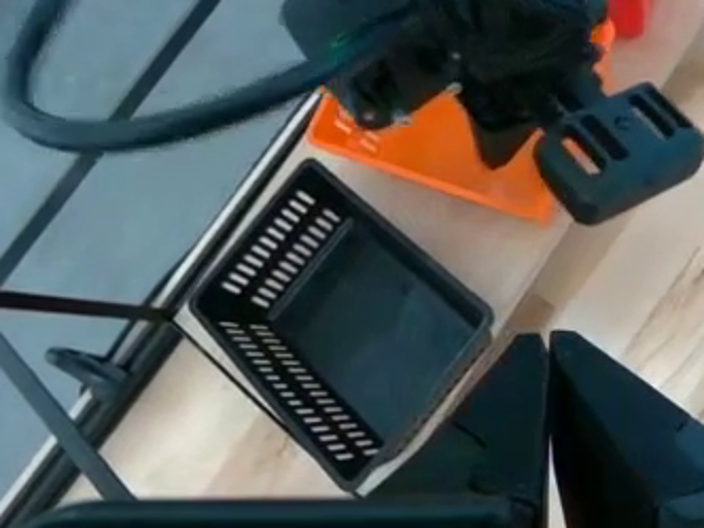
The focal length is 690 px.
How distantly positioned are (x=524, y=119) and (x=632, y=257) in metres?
0.186

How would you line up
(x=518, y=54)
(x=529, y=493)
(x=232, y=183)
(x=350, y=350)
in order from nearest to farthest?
(x=529, y=493) → (x=518, y=54) → (x=350, y=350) → (x=232, y=183)

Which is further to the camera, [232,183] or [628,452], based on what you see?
[232,183]

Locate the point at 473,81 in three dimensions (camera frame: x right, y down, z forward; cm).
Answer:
(4.5, -6.7, 24.8)

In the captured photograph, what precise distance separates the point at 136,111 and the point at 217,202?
0.458m

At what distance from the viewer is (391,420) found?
403mm

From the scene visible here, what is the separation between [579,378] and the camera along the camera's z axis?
0.272 feet

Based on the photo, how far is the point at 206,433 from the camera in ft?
1.691

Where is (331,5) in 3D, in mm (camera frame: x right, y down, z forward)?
(-6, -85, 229)

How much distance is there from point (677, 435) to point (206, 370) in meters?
0.490

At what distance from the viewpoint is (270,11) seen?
190.1cm

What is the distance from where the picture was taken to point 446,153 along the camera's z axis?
1.403 ft

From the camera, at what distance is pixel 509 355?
3.76 inches

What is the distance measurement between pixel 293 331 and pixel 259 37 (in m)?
1.597

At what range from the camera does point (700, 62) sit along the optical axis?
409mm

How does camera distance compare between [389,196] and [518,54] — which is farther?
[389,196]

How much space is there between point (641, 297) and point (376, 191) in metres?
0.179

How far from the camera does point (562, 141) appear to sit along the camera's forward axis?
224mm

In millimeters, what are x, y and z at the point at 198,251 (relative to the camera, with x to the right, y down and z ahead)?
(-113, -10, 550)

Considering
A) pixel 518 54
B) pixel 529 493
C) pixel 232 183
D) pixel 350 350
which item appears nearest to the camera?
pixel 529 493

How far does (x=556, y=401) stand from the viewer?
85 mm

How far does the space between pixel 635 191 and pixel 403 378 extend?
22.0 cm

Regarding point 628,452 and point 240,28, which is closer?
point 628,452
